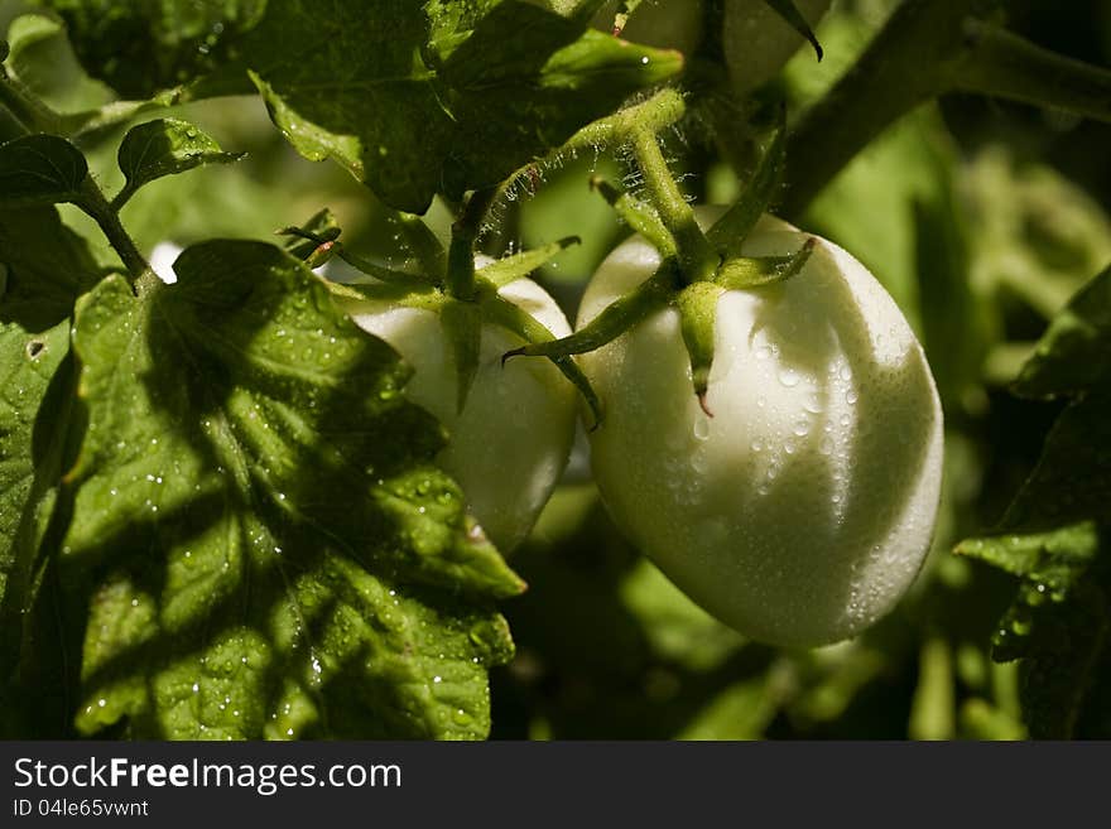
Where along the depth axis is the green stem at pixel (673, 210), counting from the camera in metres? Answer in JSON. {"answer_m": 0.316}
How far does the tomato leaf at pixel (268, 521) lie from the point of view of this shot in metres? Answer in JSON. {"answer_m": 0.304}
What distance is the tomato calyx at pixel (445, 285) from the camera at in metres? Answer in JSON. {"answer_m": 0.317}
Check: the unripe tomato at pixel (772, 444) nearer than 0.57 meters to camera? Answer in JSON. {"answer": true}
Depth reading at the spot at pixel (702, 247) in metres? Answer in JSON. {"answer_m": 0.317}
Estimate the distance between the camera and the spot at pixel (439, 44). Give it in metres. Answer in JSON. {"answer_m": 0.296}
